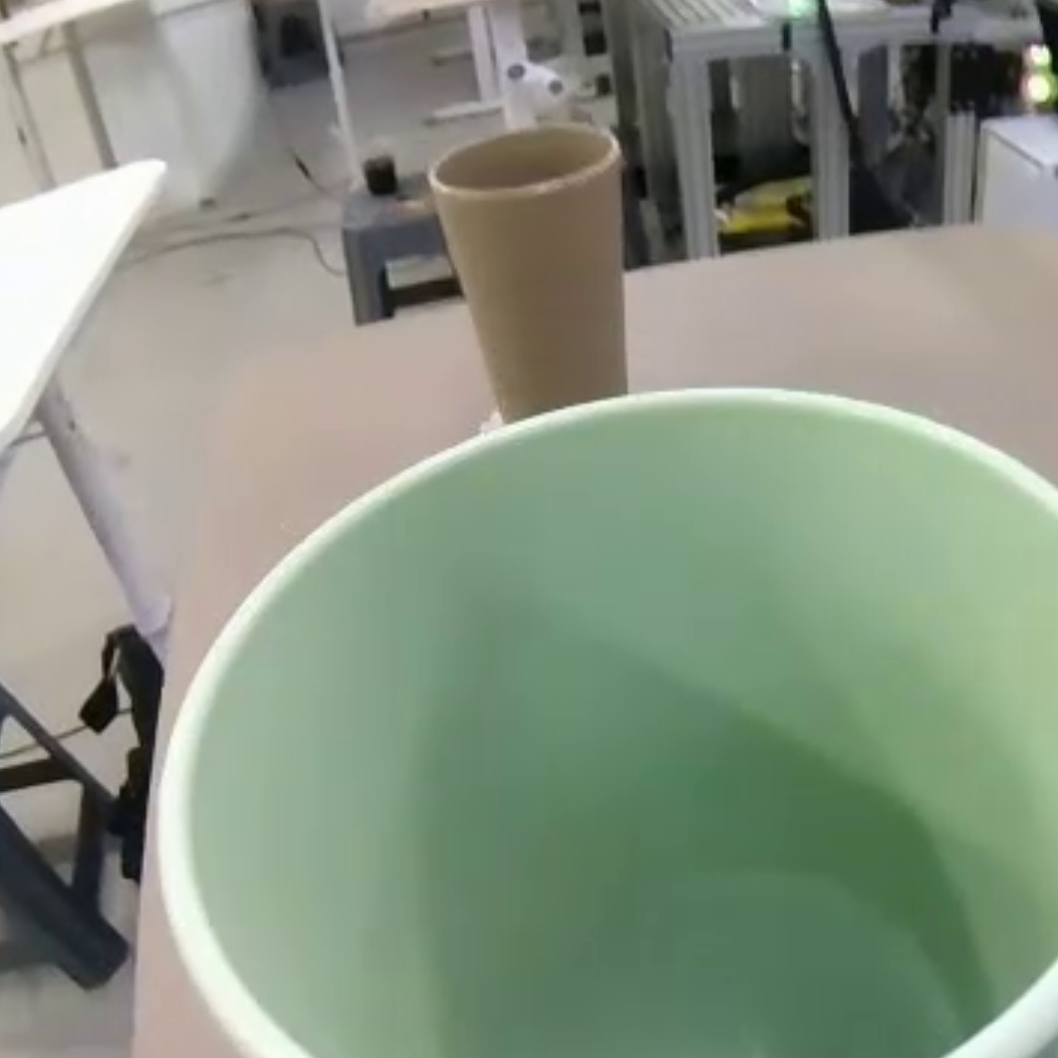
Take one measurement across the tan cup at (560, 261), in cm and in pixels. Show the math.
True size ≈ 7.5 cm
Edges: (461, 286), (621, 246)
Size in pixels = √((621 - 461)² + (286 - 246)²) = 165 px
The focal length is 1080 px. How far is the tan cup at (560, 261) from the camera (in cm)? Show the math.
Distance from the camera = focal length · true size / size in pixels = 1080 · 7.5 / 165 = 49.1 cm
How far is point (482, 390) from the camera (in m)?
0.602
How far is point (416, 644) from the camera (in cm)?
12.1
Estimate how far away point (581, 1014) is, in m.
0.153
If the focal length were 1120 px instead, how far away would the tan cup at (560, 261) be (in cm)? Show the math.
Distance from the camera = focal length · true size / size in pixels = 1120 · 7.5 / 165 = 50.9 cm
